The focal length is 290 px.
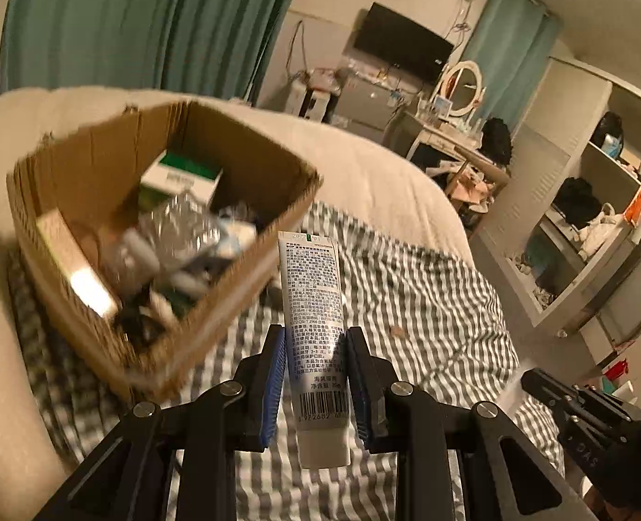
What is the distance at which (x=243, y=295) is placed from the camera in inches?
9.35

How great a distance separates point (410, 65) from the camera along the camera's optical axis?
180.2 cm

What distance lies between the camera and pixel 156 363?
125 mm

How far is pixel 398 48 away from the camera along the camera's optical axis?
5.607 ft

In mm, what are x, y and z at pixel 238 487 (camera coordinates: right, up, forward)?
(-69, -193, 180)

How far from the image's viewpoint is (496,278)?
1996 millimetres

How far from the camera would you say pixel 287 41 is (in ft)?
5.536

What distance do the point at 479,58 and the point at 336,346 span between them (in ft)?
8.811

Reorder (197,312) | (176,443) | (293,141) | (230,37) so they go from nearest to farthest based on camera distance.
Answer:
1. (176,443)
2. (197,312)
3. (293,141)
4. (230,37)

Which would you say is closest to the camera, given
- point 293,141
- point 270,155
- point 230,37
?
point 270,155

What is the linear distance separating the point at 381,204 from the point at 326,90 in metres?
1.481

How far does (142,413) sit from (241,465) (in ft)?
0.647

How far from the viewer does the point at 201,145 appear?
0.344 metres

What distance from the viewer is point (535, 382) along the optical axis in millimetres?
162

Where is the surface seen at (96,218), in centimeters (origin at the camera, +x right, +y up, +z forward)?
(-28.4, 5.4, 28.1)

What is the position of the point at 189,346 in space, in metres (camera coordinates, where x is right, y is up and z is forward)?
(-0.083, -0.055, 0.163)

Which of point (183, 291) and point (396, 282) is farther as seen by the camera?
point (396, 282)

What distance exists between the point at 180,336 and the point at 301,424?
0.081 m

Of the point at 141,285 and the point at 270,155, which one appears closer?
the point at 141,285

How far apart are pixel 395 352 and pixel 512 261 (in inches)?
94.12

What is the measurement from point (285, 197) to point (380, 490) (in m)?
0.344

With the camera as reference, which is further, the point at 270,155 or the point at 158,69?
the point at 158,69

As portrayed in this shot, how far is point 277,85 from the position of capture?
6.304 feet
